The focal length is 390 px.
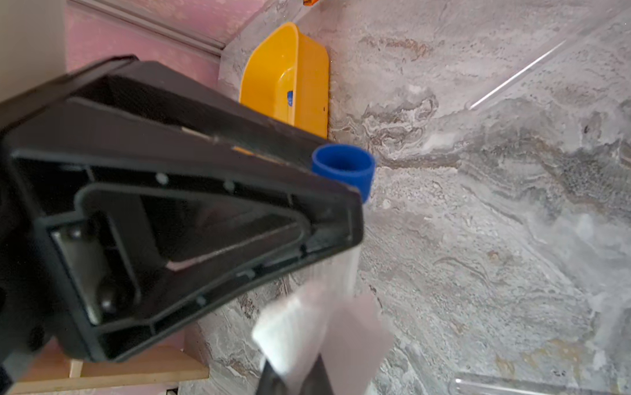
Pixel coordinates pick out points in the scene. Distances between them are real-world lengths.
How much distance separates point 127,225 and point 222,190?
0.03 meters

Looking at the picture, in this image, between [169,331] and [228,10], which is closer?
[169,331]

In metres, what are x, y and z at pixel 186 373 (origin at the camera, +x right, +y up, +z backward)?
(-0.221, -0.273, -0.681)

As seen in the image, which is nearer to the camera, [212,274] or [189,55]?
[212,274]

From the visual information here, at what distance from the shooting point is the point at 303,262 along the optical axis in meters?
0.10

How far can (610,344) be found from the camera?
10.33 inches

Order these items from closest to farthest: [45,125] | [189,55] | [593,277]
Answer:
[45,125] → [593,277] → [189,55]

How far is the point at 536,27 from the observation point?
0.32 metres

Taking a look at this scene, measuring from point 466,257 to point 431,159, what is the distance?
0.09m

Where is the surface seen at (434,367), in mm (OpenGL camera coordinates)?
(99, -131, -356)

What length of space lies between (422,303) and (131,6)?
0.82 meters

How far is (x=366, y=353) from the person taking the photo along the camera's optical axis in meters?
0.10

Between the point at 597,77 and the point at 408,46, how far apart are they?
0.617 feet

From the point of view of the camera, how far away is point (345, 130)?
0.49 meters

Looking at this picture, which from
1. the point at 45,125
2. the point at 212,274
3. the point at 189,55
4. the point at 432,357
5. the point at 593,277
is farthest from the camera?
the point at 189,55

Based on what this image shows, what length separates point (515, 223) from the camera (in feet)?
1.03

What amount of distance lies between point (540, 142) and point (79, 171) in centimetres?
31.5

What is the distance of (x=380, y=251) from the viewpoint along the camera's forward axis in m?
0.42

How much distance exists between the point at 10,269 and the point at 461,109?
352 mm

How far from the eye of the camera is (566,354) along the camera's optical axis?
0.28m

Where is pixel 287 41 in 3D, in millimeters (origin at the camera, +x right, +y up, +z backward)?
(-42, 215, -552)

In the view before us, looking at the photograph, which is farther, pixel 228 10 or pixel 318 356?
pixel 228 10

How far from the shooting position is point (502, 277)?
0.32 metres
